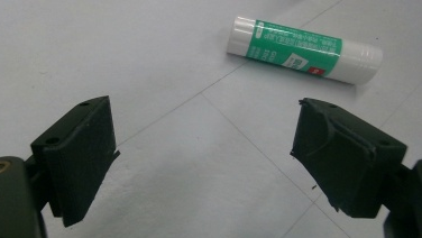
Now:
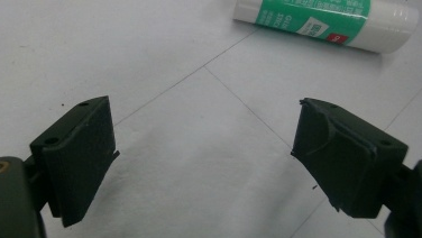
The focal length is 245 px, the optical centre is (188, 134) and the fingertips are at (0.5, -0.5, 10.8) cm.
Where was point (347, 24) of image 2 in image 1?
[324, 60]
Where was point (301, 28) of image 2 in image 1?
[285, 62]
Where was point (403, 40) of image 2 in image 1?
[372, 74]
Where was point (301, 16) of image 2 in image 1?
[284, 52]
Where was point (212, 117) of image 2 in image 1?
[207, 138]
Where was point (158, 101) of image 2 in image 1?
[160, 123]
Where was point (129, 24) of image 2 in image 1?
[135, 55]
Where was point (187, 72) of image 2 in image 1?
[186, 98]
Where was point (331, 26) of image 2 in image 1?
[310, 61]
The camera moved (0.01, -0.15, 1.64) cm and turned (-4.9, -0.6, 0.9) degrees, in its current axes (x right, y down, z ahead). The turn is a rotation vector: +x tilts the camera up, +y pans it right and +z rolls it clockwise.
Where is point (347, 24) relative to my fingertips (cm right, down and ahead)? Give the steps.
Same point in image 1: (324, 60)
Lens distortion: small
Without the rotation = (324, 60) rotated by (4.9, 0.6, -0.9) degrees = (330, 34)
Parallax in x = 330 - 347 = -17 px
Pixels from centre = 330 - 188 = 142 px
Depth = (focal length * move right - pixels from centre * move ahead) / parallax = (245 * 0.01 - 142 * 1.64) / (-17) = (2.45 - 232.88) / (-17) = -230.43 / (-17) = 13.6 cm
Right of the camera ≈ 9.0 cm
Down from the camera ≈ -6.2 cm
Offset = (right, down, depth) - fingertips = (9.0, -6.2, 13.6) - (0.5, -0.5, 10.8) = (8.5, -5.7, 2.8) cm
Would the fingertips close on that exact spot? no
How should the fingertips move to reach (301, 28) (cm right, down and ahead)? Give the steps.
Same point in image 1: (285, 62)
Lens distortion: small
Without the rotation = (285, 62) rotated by (4.9, 0.6, -0.9) degrees = (290, 37)
Parallax in x = 290 - 301 = -11 px
Pixels from centre = 290 - 188 = 102 px
Depth = (focal length * move right - pixels from centre * move ahead) / parallax = (245 * 0.01 - 102 * 1.64) / (-11) = (2.45 - 167.28) / (-11) = -164.83 / (-11) = 15.0 cm
Right of the camera = (x - centre x) * depth / focal length = (301 - 188) * 15.0 / 245 = 6.9 cm
Down from the camera = (y - centre y) * depth / focal length = (28 - 134) * 15.0 / 245 = -6.5 cm
Offset = (right, down, depth) - fingertips = (6.9, -6.5, 15.0) - (0.5, -0.5, 10.8) = (6.4, -6.0, 4.2) cm
Would the fingertips close on that exact spot? no
